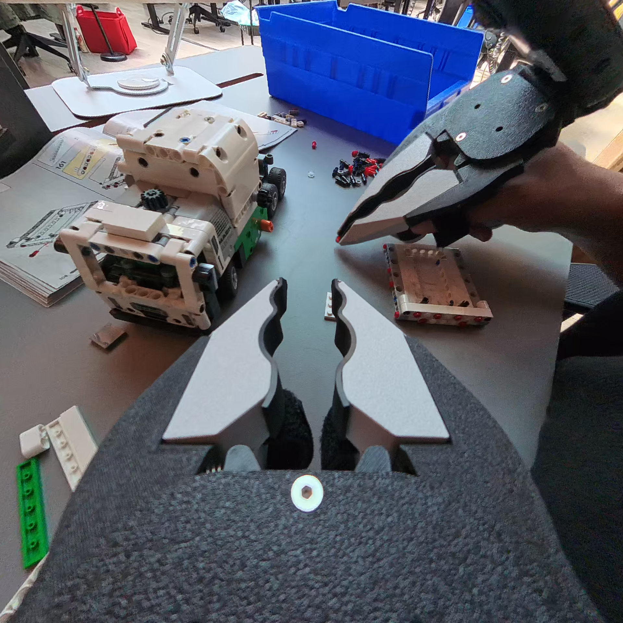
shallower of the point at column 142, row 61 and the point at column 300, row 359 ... The point at column 300, row 359
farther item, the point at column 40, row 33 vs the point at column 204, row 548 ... The point at column 40, row 33
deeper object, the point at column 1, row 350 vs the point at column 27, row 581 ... The point at column 1, row 350
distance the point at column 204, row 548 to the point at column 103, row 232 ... 15.5 centimeters
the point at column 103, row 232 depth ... 13.8 centimeters
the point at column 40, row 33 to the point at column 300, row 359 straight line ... 462.6 centimeters
